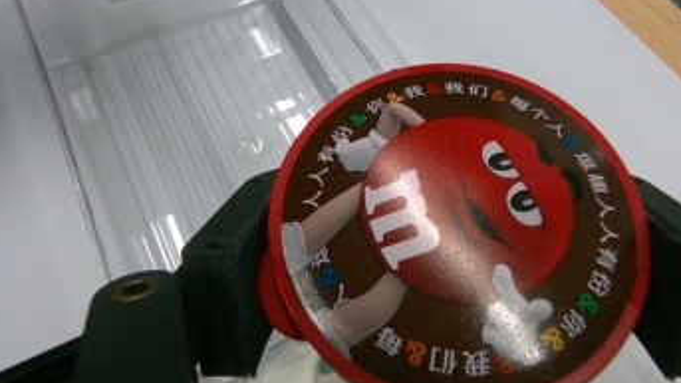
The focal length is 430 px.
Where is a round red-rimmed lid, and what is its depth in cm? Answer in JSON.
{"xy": [459, 253], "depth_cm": 6.2}
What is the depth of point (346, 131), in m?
0.069
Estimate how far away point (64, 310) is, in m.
0.236
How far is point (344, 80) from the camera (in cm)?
32.2
